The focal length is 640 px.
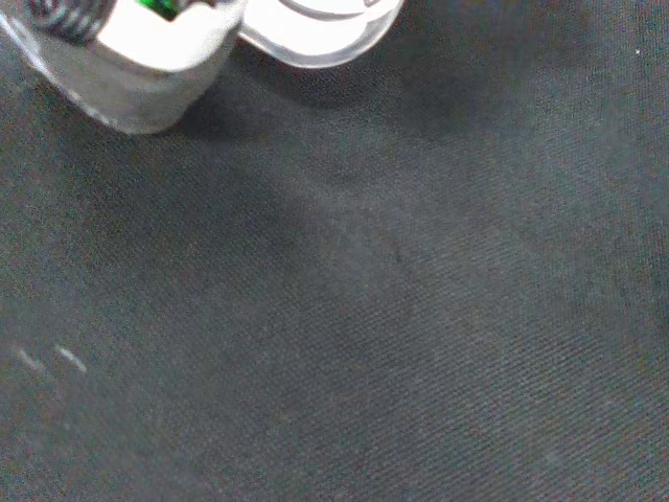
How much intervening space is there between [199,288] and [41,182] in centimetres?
3.5

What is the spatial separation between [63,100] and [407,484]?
95 mm

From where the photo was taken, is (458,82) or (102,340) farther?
(458,82)

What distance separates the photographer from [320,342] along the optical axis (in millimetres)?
110

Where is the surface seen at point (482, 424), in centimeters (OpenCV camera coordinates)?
(2.4, 2.9, 10.7)

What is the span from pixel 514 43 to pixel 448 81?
20mm

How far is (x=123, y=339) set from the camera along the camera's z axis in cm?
10.6

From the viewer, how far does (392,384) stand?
0.354 ft

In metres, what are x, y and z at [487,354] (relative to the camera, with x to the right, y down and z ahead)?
(0.026, 0.018, 0.112)

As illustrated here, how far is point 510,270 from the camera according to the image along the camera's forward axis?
12.0 cm

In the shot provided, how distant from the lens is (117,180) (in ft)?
0.389

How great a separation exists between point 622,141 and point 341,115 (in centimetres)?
6.0

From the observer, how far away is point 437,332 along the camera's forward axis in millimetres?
113

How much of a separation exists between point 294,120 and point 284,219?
0.023m

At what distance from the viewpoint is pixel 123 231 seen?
11.4 centimetres

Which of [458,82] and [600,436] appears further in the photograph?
[458,82]

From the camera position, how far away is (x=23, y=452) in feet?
0.319

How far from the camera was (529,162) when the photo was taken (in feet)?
0.430

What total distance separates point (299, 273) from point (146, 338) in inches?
1.11

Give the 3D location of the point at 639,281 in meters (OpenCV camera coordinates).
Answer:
(0.057, 0.006, 0.122)

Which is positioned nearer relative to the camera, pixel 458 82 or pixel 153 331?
pixel 153 331
